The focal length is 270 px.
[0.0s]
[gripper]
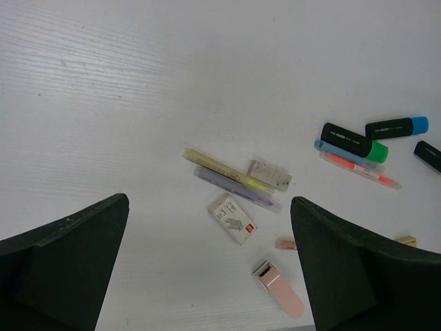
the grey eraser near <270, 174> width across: 2cm
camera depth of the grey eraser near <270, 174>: 32cm
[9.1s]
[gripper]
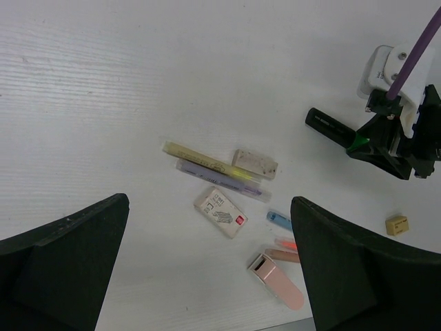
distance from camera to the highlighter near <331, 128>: 35cm
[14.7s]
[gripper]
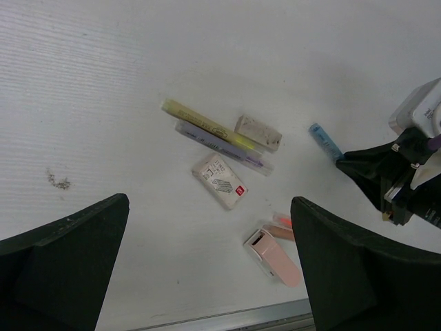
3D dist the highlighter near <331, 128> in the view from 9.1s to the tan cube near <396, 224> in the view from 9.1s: 19cm
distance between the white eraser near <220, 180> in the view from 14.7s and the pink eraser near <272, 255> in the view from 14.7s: 10cm
